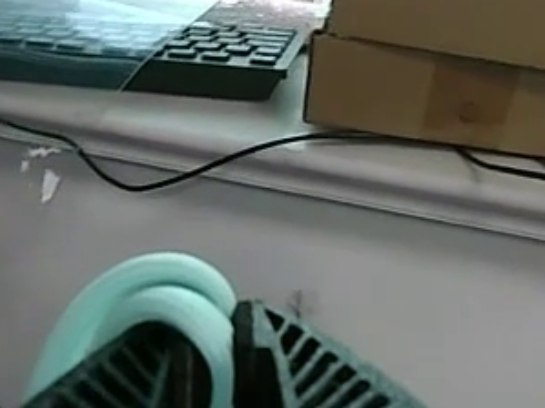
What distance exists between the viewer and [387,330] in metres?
0.45

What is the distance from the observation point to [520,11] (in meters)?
0.39

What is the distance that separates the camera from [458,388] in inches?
17.77

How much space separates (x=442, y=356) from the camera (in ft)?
1.47

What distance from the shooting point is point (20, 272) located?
51.9 centimetres
